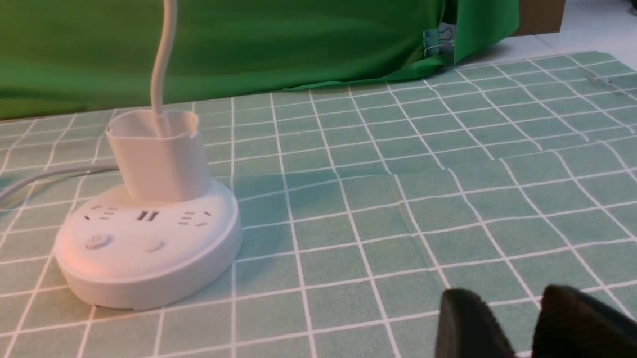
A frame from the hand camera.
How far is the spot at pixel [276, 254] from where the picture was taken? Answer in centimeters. 38.5 centimeters
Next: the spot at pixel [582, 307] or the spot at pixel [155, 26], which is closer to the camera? the spot at pixel [582, 307]
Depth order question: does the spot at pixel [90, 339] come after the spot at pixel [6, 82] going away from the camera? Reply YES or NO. NO
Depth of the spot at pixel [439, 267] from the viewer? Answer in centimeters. 36.3 centimeters
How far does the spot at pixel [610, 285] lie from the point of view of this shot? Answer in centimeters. 34.0 centimeters
